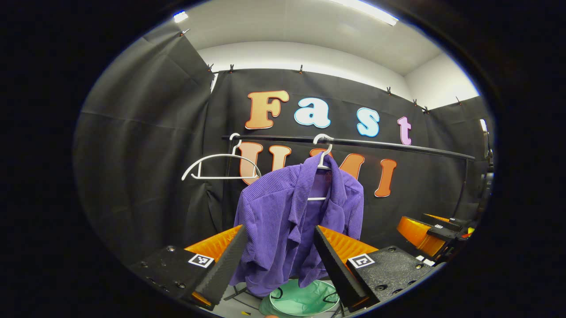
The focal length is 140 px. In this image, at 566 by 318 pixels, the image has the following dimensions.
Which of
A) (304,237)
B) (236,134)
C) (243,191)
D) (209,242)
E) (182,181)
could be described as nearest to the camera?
(209,242)

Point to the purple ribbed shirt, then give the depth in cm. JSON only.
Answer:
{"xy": [292, 221], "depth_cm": 30.3}

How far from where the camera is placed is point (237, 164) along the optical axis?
0.870 metres

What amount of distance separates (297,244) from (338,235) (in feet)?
0.940

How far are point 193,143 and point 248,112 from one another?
423mm

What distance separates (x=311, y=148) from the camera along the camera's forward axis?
2.644 feet

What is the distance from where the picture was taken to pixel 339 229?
12.69 inches

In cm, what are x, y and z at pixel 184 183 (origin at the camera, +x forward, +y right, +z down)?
(67.8, -58.2, 14.6)

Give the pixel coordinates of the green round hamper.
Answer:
(305,300)

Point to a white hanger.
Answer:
[323, 161]

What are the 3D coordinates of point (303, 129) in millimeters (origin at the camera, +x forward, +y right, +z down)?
(814, 123, -214)

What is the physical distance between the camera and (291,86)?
0.850 metres

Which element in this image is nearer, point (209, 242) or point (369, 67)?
point (209, 242)

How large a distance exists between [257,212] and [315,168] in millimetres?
171

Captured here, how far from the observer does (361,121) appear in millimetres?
775

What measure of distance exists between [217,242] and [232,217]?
952mm

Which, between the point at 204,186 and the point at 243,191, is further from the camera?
the point at 204,186

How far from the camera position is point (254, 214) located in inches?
10.74

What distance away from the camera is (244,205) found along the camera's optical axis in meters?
0.274

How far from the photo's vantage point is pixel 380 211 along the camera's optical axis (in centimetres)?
73.8
